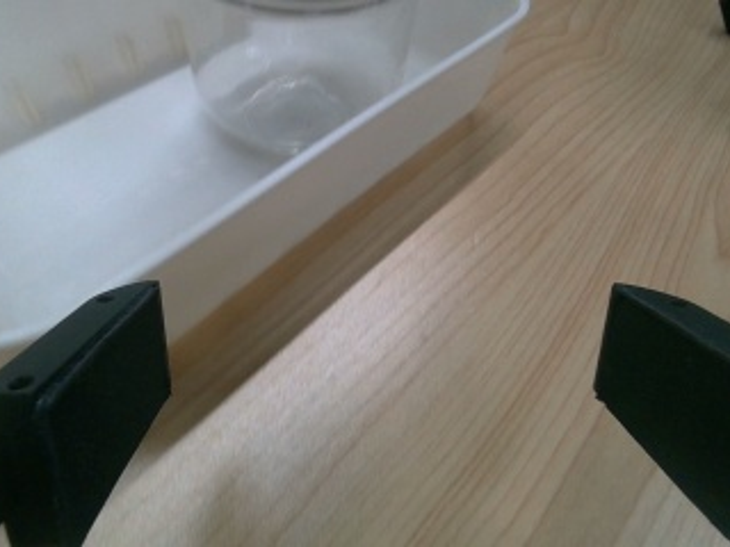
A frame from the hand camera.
Compute the depth of the spot at (427, 299) in camera coordinates. Reply in plain English.
Close to 7in.
i need the depth for the spot at (213, 486)
Reply in plain English.
Its depth is about 5in.
Estimate the distance that separates the spot at (541, 181) and the spot at (427, 299). Reply in plain English.
About 3in, straight-line.
Let me check the distance from the spot at (400, 151) to the spot at (379, 381). Reply in plain English.
About 3in apart.
Compared with the spot at (400, 151), is the spot at (379, 381) farther from the camera?
Nope.
For this image, determine the depth of the spot at (398, 354). Reply in plain English.
I'd estimate 6in.
